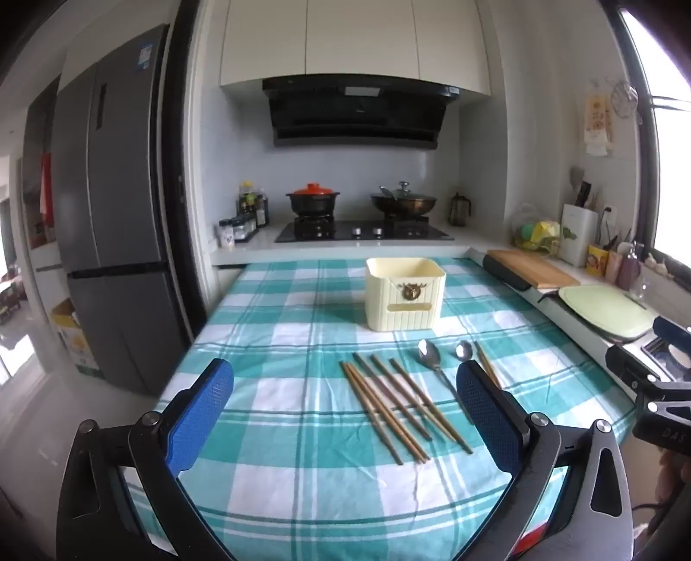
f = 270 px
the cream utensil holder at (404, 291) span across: 166 millimetres
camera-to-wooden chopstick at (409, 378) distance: 422 millimetres
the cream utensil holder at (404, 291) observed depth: 527 millimetres
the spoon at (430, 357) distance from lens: 460 millimetres
